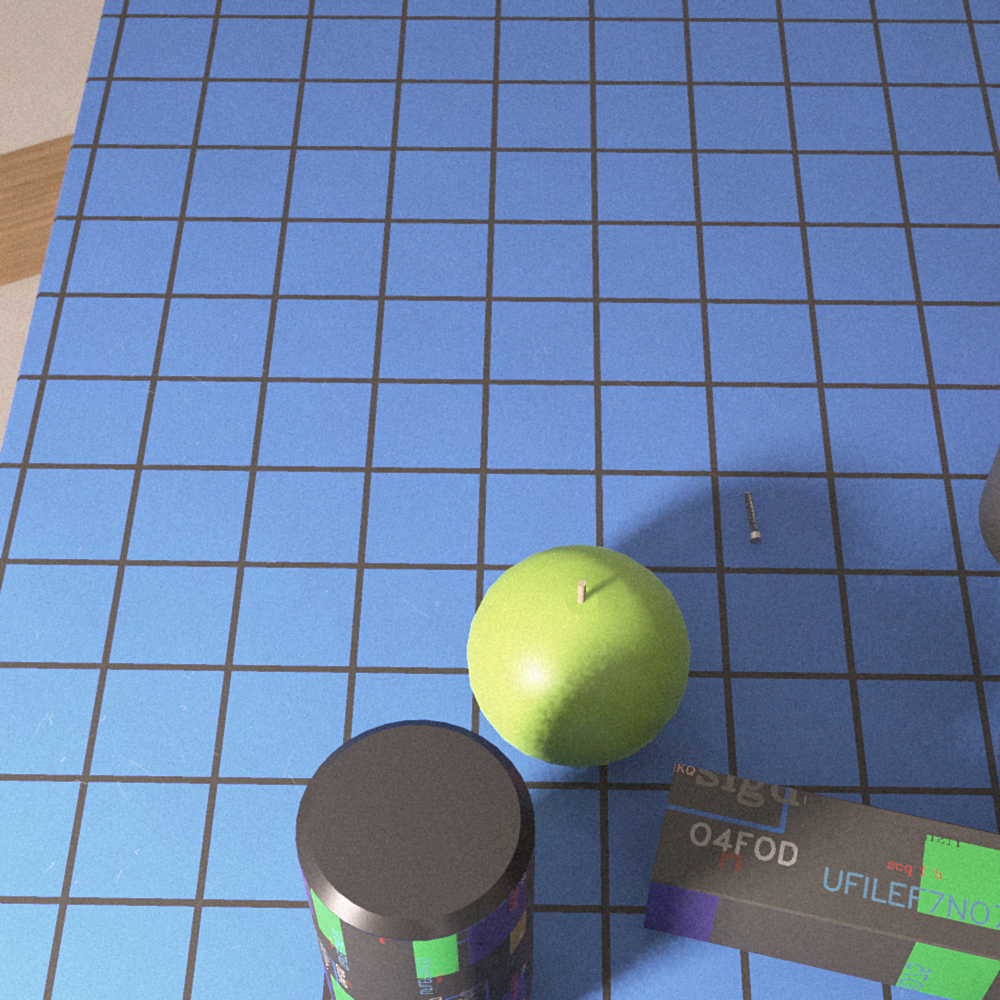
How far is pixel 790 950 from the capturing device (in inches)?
22.82

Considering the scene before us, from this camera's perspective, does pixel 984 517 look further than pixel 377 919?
Yes

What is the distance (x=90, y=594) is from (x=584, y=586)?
0.206 metres

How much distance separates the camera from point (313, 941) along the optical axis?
59.3cm

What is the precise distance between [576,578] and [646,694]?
4.5cm

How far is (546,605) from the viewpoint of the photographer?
58.7cm

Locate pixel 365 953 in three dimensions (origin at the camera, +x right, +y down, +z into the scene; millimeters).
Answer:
(-37, 124, 485)

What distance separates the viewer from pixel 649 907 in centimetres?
58.0

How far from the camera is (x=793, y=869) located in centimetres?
56.5

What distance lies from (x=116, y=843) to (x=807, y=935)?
23.6 centimetres

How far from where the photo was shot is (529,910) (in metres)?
0.512

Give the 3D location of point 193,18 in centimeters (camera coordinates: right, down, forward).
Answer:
(-15.0, -23.5, 86.8)

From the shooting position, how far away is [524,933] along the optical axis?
1.692 ft

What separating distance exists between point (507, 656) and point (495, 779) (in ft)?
0.322

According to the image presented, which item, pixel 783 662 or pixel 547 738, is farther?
pixel 783 662

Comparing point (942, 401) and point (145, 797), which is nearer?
point (145, 797)

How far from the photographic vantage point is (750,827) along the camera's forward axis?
0.573 meters
